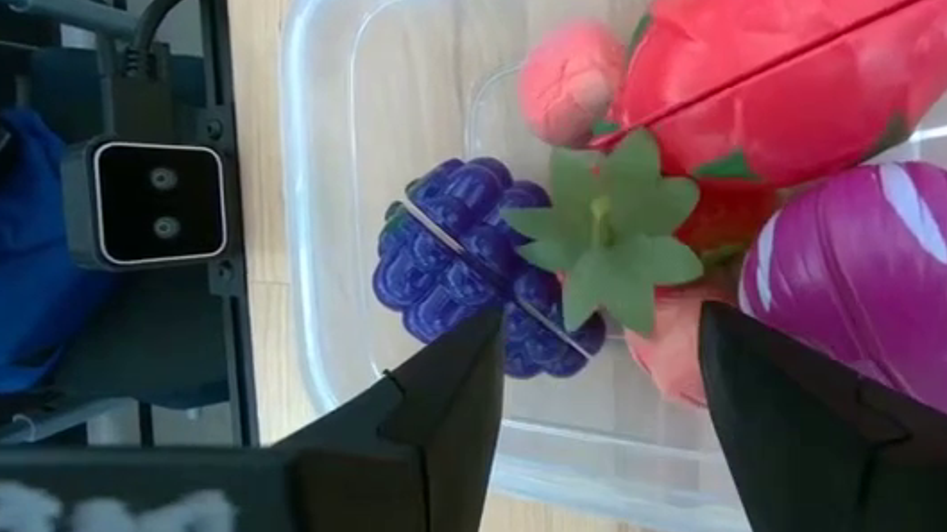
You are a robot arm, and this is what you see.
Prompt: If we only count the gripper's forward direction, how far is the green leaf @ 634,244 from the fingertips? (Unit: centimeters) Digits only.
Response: 1.1

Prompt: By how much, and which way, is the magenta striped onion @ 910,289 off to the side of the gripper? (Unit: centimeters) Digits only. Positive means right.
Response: 4.5

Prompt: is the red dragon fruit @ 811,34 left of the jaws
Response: no

